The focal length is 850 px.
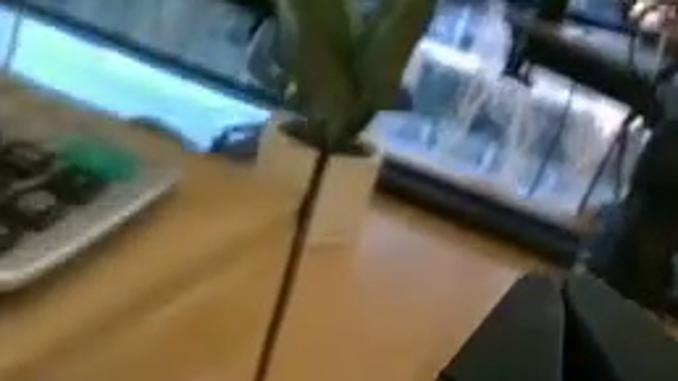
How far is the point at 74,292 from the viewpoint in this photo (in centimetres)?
23.5

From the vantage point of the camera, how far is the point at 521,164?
3288 millimetres

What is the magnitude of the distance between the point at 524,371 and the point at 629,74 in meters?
1.187

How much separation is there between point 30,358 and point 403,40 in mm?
449

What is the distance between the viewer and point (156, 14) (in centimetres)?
286.9

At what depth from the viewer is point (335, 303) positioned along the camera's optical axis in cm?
58.5

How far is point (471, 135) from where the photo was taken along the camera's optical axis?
10.924ft

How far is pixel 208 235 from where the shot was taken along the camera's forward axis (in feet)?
0.957

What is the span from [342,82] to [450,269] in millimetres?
180

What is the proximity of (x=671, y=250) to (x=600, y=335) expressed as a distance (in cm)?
69.2

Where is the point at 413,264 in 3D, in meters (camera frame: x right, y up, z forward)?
(0.062, -0.059, 0.681)

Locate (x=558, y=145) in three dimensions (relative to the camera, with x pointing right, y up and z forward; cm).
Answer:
(85.6, 17.3, 322.2)

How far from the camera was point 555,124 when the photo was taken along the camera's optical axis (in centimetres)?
320.5

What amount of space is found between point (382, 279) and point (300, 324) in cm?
10.5

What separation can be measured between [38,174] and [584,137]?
3104mm

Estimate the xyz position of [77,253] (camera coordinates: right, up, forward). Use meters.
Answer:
(-0.068, -0.017, 0.241)

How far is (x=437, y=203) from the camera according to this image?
0.801 metres

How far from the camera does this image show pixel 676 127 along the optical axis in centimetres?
69.3
